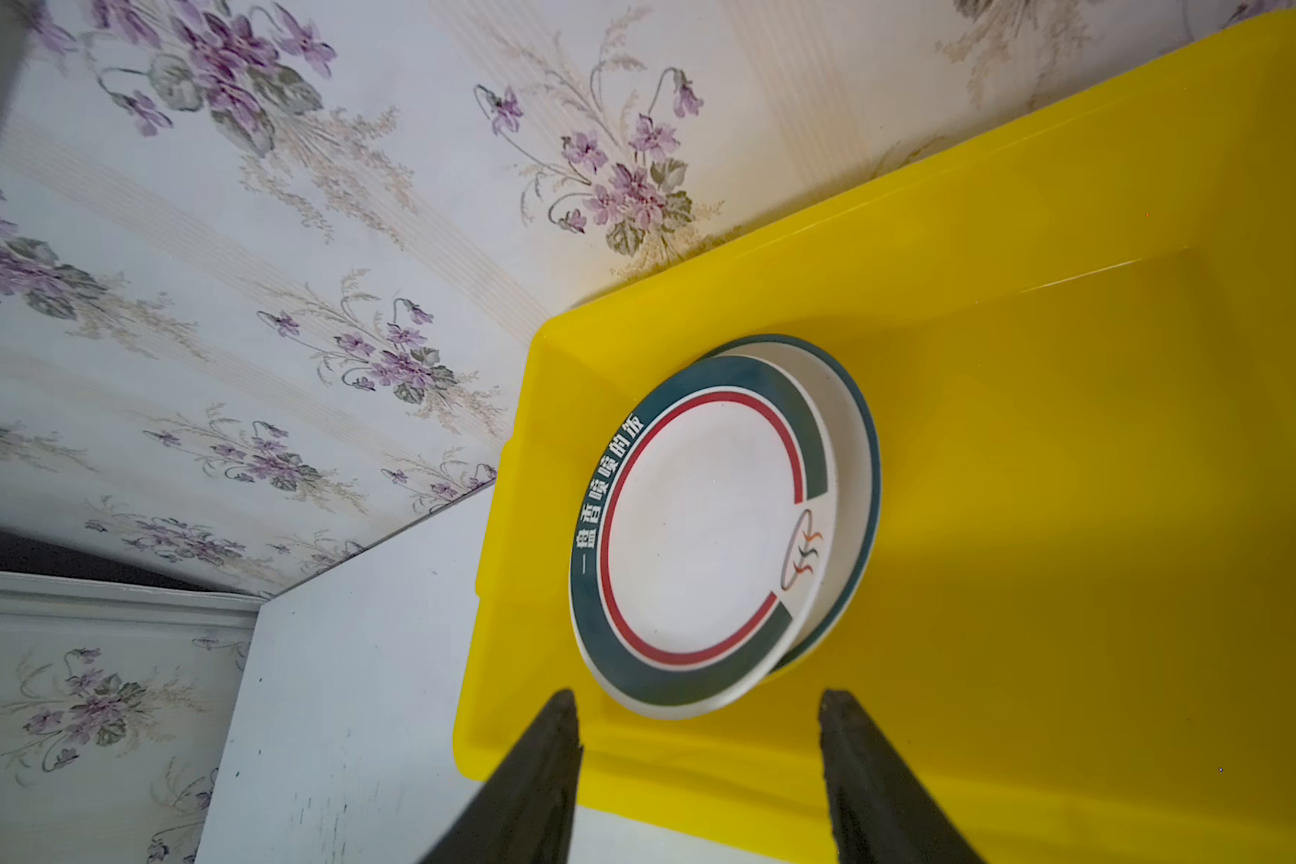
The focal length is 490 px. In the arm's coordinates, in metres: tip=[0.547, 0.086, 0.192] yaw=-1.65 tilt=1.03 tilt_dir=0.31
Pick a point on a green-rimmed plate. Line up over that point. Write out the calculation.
Green-rimmed plate: at (706, 532)
Spot straight below the gripper: (892, 698)
Gap right in the picture ≈ -0.071 m
Gap up in the picture ≈ 0.073 m
Picture right, in the arm's axes = (cos(yaw), sin(yaw)) = (cos(-1.65), sin(-1.65)) = (-0.079, -0.997)
Picture up, in the arm's axes = (-sin(yaw), cos(yaw)) = (0.997, -0.079)
Move = gap right * picture right + gap up * picture up = -0.071 * (-0.079, -0.997) + 0.073 * (0.997, -0.079) = (0.078, 0.065) m
Goal = tip + move = (0.547, 0.086) + (0.078, 0.065) = (0.625, 0.151) m
Length of the move = sqrt(0.078^2 + 0.065^2) = 0.102 m
Lined up already (within 0.02 m)? 0.102 >= 0.02, so no
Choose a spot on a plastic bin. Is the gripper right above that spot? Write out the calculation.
Plastic bin: at (1084, 456)
Spot straight below the gripper: (892, 698)
Gap right in the picture ≈ 0.100 m
Gap up in the picture ≈ 0.091 m
Picture right, in the arm's axes = (cos(yaw), sin(yaw)) = (cos(-1.65), sin(-1.65)) = (-0.079, -0.997)
Picture up, in the arm's axes = (-sin(yaw), cos(yaw)) = (0.997, -0.079)
Move = gap right * picture right + gap up * picture up = 0.100 * (-0.079, -0.997) + 0.091 * (0.997, -0.079) = (0.083, -0.107) m
Goal = tip + move = (0.547, 0.086) + (0.083, -0.107) = (0.630, -0.021) m
Length of the move = sqrt(0.083^2 + (-0.107)^2) = 0.135 m
Lined up (within 0.02 m)? 0.135 >= 0.02, so no
